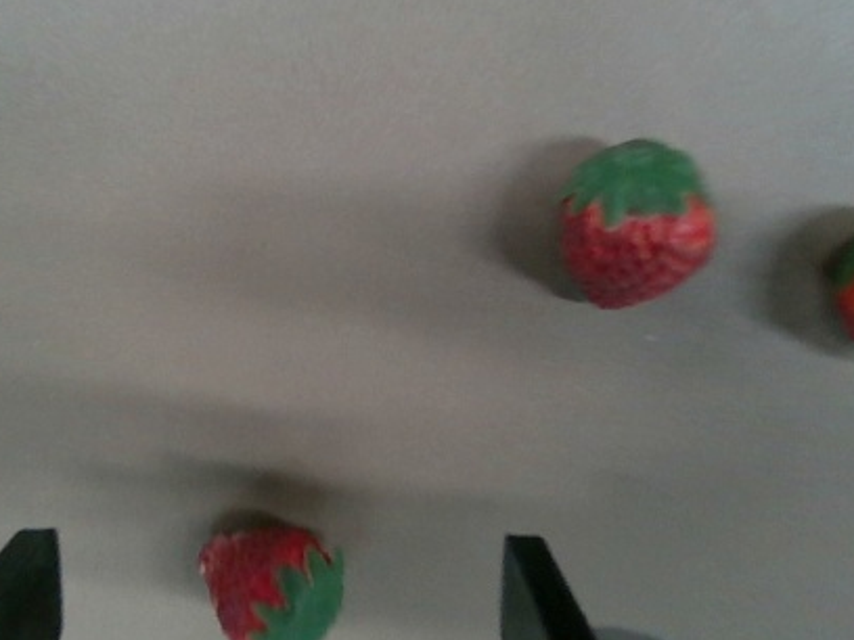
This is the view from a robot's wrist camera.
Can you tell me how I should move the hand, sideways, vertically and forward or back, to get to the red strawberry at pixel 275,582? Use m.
left: 0.005; down: 0.018; forward: 0.023
